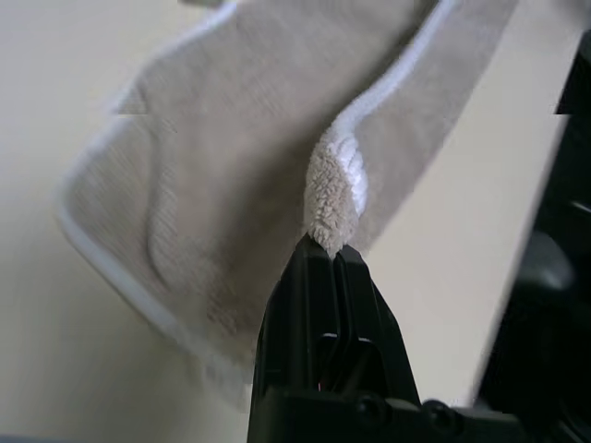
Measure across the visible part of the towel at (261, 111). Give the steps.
True size ~ 16.1 cm
Edge pixels: (178, 44), (392, 215)
Size in pixels = sqrt((392 - 178)**2 + (215 - 44)**2) = 274 px
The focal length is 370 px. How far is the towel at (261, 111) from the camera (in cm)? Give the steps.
Depth = focal length * true size / size in pixels = 370 * 16.1 / 274 = 21.7 cm
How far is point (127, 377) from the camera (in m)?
0.16
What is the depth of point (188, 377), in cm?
16.5
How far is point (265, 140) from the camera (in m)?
0.21
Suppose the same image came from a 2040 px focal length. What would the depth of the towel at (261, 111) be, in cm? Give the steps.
Depth = focal length * true size / size in pixels = 2040 * 16.1 / 274 = 119.9 cm
